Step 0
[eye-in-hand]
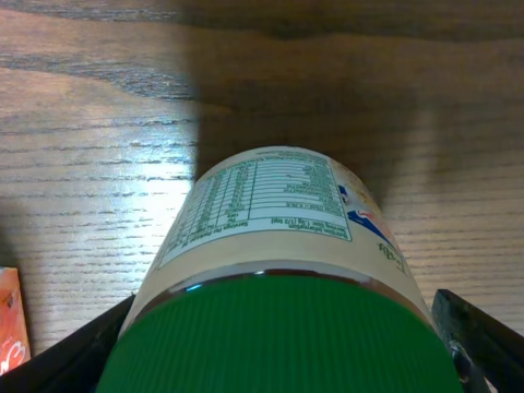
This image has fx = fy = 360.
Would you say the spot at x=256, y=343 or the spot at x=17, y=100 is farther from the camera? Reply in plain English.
The spot at x=17, y=100.
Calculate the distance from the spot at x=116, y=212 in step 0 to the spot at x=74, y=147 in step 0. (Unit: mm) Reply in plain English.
approx 25 millimetres
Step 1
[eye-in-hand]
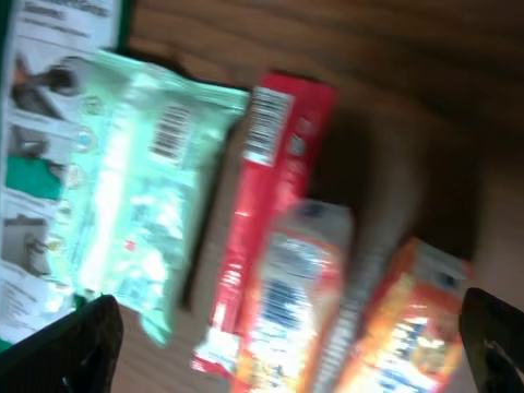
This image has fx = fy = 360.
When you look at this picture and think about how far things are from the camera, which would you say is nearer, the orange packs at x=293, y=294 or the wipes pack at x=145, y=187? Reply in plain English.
That would be the orange packs.
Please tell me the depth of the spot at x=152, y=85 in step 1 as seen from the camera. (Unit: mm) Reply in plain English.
Roughly 169 millimetres from the viewpoint.
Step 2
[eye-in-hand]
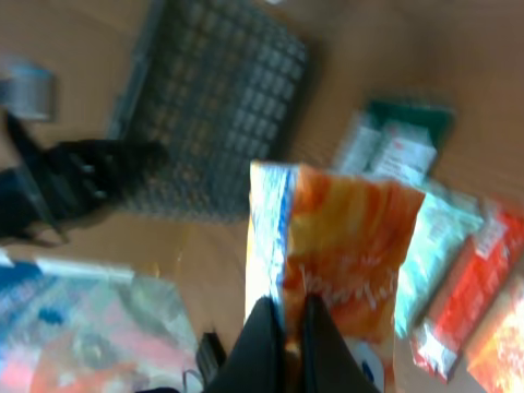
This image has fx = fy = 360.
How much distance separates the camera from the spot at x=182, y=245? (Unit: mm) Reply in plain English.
Looks like 1038 millimetres.
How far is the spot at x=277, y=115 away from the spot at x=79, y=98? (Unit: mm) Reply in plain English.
It comes to 517 millimetres.
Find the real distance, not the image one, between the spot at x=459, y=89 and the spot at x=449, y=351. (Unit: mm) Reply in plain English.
Around 258 millimetres.
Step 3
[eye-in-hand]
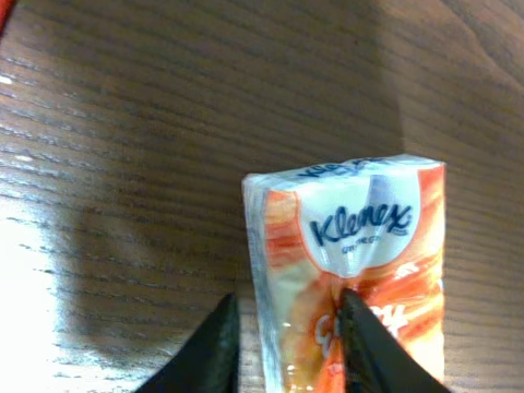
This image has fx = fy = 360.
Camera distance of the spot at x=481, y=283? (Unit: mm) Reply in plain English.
The spot at x=481, y=283 sits about 136 millimetres away.
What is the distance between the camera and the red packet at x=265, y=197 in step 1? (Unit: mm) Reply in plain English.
159 millimetres or so.
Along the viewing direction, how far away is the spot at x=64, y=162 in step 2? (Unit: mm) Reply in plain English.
Somewhere near 275 millimetres.
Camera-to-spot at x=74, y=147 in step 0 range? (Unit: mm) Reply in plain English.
Depth: 114 millimetres.
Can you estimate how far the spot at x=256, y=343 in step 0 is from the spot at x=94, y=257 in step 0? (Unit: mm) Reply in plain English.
approx 104 millimetres
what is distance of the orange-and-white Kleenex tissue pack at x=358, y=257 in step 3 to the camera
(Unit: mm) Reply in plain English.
Roughly 89 millimetres from the viewpoint.
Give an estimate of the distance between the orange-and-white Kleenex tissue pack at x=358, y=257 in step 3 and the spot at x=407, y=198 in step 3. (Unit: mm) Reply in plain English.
Somewhere around 20 millimetres.
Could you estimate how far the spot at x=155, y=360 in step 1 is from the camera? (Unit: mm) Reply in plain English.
Close to 211 millimetres.
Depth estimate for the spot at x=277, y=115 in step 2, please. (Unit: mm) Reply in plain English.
That's 590 millimetres.
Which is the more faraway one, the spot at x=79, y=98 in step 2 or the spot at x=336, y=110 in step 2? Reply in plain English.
The spot at x=79, y=98 in step 2.
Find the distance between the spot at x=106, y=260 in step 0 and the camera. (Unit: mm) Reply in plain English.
I'd say 134 millimetres.
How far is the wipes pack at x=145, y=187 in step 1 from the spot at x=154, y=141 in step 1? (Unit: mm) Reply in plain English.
~22 millimetres
